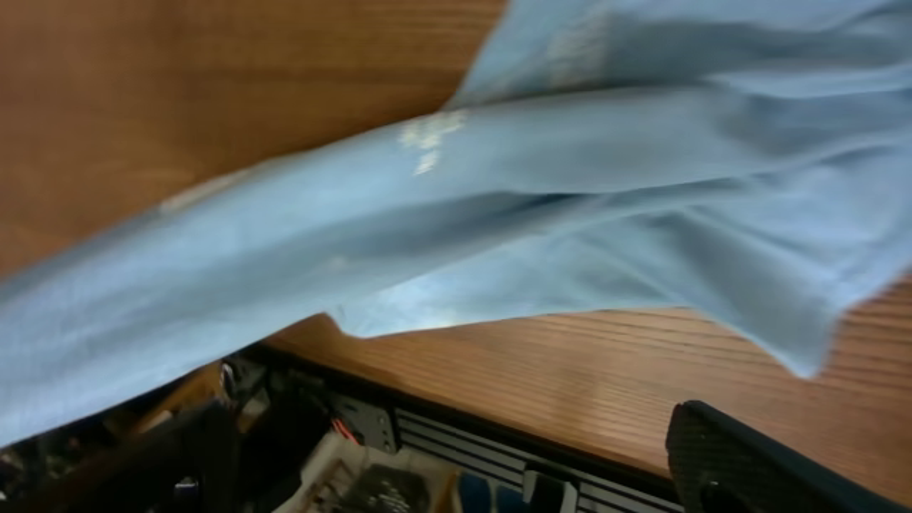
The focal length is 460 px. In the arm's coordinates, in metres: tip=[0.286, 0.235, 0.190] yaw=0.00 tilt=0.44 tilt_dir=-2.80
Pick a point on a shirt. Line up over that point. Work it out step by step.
Shirt: pixel (572, 185)
Spot straight below the gripper: (599, 147)
Offset right in the image ≈ -0.010 m
Offset up in the image ≈ -0.023 m
Image right, in the arm's axes = (cos(yaw), sin(yaw)) = (cos(0.00), sin(0.00)) = (1.000, 0.000)
Image up, in the arm's axes = (-sin(yaw), cos(yaw)) = (0.000, 1.000)
Move = offset right · image right + offset up · image up = -0.010 · (1.000, 0.000) + (-0.023) · (0.000, 1.000) = (-0.010, -0.023) m
Goal = tip + move = (0.286, 0.235) + (-0.010, -0.023) = (0.276, 0.212) m
Length of the move = √((-0.010)² + (-0.023)²) = 0.025 m
Lined up to begin with (within 0.02 m)? 0.025 ≥ 0.02, so no
